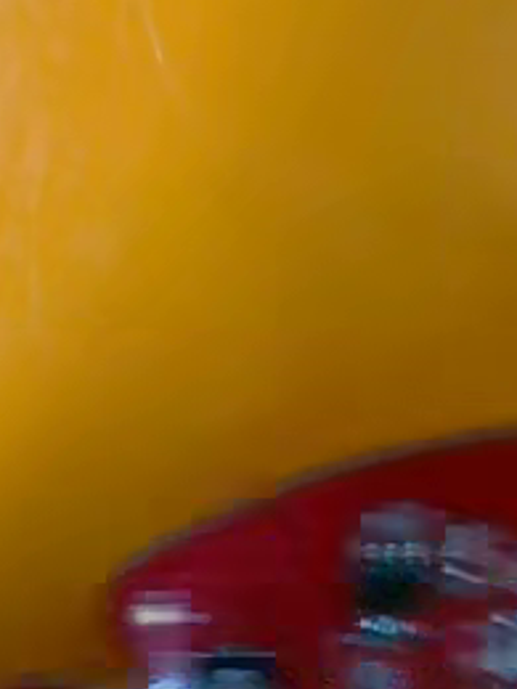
Q1. Distance of the spot at (3, 266) from camera < 20 centimeters?
A1. Yes.

Q2. Looking at this photo, what's the depth of the round red circuit board at (470, 579)?
A2. 9 centimeters.

Q3. Give me the range from the camera to the spot at (420, 393).
A3. 8 centimeters.

Q4. How far are the spot at (173, 374) and the round red circuit board at (470, 579) from each other?
A4. 3 centimeters.

Q5. Estimate how far from the lens the spot at (393, 290) is.
A5. 8 centimeters.

Q6. In three-dimensional space, how far apart are the spot at (3, 523) and the spot at (216, 348)?
A6. 2 centimeters.

Q7. Report the depth value at the spot at (216, 348).
A7. 8 centimeters.

